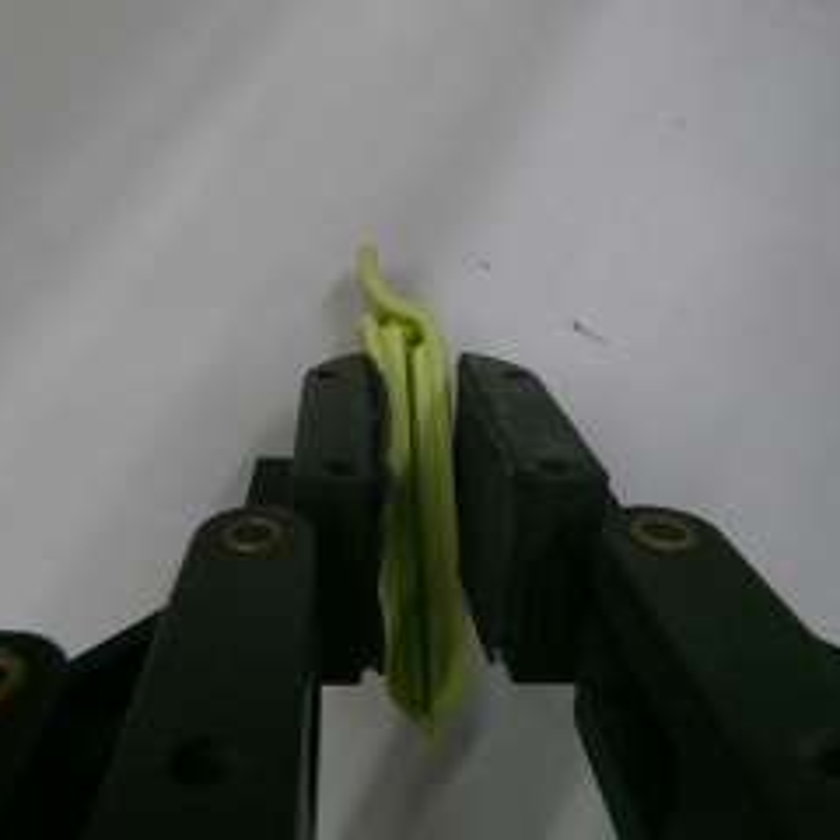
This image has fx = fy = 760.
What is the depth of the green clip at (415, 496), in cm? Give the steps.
True span ≈ 5.8 cm
Opposite edges: (400, 296), (434, 732)
Span in pixels = √((434 − 400)² + (732 − 296)²) = 437 px
Depth = focal length × true span / span in pixels = 760 × 5.8 / 437 = 10.1 cm
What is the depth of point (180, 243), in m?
0.127
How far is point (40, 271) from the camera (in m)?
0.126
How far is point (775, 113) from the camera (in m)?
0.130
